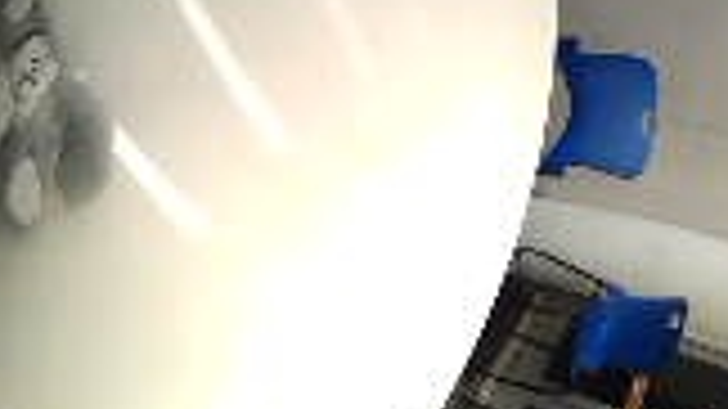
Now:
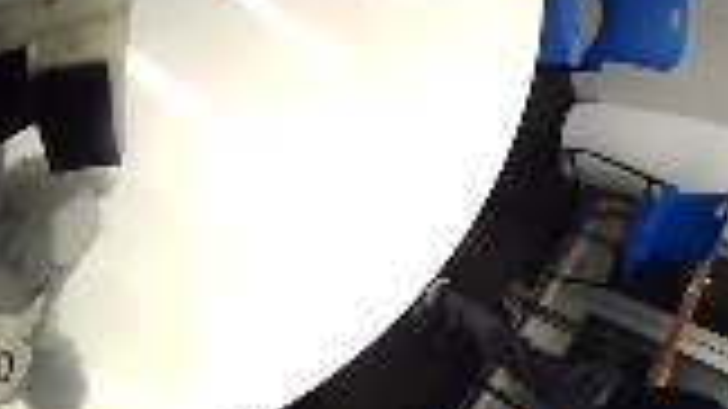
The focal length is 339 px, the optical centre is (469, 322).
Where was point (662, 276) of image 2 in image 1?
[605, 375]
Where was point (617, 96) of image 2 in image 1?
[565, 194]
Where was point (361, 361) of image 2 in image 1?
out of view
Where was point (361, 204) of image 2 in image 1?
out of view
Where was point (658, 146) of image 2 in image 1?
[605, 247]
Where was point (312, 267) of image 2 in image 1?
out of view
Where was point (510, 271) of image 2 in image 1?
hidden
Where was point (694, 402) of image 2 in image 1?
out of view
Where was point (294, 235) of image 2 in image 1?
out of view
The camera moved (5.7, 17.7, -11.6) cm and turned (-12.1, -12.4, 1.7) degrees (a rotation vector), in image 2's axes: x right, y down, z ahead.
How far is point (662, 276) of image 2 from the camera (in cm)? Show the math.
In image 1: (605, 375)
Lens distortion: too large to triangulate
Depth ≈ 284.3 cm
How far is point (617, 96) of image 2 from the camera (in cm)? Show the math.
In image 1: (565, 194)
Lens distortion: too large to triangulate
Depth ≈ 175.6 cm
